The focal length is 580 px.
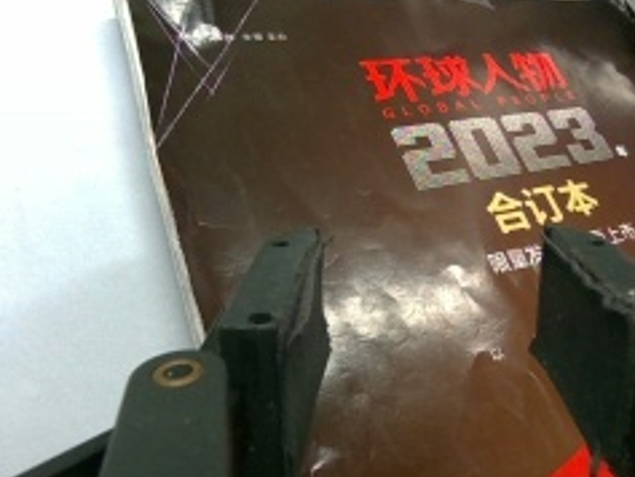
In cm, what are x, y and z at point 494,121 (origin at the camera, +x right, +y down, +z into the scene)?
(5.7, -3.8, 18.2)

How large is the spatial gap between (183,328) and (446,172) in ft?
0.278

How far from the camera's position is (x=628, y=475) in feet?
0.239

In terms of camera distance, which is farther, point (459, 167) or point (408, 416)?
point (459, 167)

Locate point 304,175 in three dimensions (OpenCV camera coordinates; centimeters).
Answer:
(-0.3, -1.7, 15.6)

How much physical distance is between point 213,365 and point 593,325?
0.052m

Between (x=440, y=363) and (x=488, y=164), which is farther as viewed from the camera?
(x=488, y=164)

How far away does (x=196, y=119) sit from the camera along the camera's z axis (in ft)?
0.509

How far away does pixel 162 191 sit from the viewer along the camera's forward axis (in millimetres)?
139

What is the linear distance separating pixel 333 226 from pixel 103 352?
0.060 meters

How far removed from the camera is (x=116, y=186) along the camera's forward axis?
0.147 meters

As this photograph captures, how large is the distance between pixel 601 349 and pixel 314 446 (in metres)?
0.066

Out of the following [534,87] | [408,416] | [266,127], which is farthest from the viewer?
[534,87]

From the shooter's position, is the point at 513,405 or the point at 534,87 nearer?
the point at 513,405

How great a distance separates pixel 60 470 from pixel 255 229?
8.3cm

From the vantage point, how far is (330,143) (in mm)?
163

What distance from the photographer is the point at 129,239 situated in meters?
0.141

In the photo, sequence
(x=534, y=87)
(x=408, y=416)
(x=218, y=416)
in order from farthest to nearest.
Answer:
(x=534, y=87)
(x=408, y=416)
(x=218, y=416)

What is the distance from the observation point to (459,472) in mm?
125

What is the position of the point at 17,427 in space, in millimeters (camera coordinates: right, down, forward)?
(-57, 36, 118)

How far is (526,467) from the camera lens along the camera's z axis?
129mm

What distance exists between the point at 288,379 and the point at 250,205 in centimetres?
7.7

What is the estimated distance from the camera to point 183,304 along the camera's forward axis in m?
0.136
